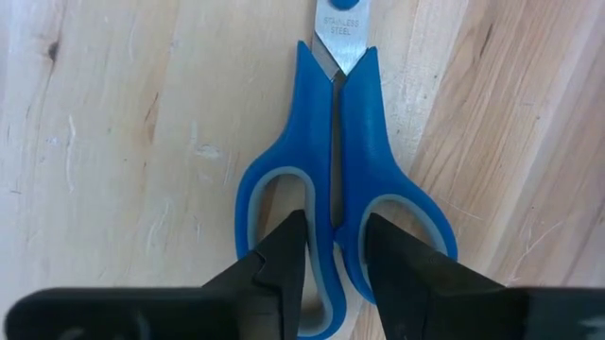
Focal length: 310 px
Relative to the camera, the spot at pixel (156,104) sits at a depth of 89 millimetres.
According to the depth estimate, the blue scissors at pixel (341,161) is 95 millimetres from the camera.
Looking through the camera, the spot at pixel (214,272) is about 103 millimetres away.
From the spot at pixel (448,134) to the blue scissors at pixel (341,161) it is 35 millimetres.
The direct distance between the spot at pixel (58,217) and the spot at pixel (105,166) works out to 24 millimetres.
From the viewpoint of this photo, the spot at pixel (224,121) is 91 millimetres away.
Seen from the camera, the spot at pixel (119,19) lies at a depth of 83 millimetres.
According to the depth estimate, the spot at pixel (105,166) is 93 millimetres from the camera.
